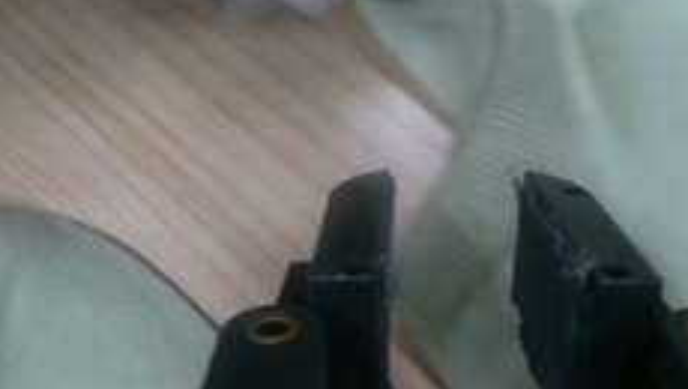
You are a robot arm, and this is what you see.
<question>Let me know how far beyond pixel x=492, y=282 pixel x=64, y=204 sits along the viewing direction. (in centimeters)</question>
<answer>approximately 3.3 cm</answer>
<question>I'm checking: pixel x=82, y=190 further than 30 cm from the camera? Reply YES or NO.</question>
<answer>NO</answer>
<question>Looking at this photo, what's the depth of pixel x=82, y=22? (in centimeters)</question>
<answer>approximately 14.9 cm</answer>
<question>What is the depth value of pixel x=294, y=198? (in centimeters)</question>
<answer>approximately 13.1 cm</answer>
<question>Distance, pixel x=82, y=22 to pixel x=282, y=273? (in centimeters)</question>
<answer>approximately 7.4 cm</answer>
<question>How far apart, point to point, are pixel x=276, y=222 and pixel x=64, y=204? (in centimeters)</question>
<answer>approximately 4.3 cm</answer>
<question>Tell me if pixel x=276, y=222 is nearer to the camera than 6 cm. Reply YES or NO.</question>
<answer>NO</answer>
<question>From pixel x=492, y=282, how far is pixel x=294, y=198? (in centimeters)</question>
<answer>approximately 4.6 cm</answer>
